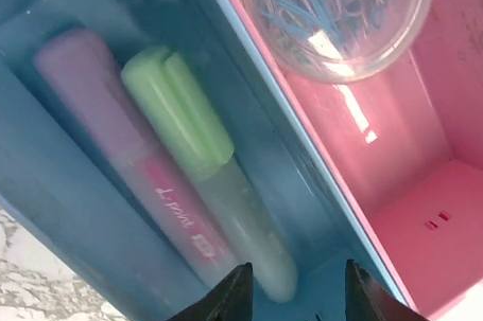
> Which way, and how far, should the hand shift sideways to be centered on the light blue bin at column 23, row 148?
For the light blue bin at column 23, row 148: 8.2 cm left.
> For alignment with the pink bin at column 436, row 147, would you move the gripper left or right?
Right, no doubt.
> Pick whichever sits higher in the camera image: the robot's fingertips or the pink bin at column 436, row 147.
The pink bin at column 436, row 147 is higher in the camera image.
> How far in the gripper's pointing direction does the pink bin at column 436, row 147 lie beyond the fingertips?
About 8.2 cm, forward only.
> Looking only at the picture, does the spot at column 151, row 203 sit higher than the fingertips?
Yes.
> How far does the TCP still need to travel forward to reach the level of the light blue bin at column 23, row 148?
1.4 cm more.
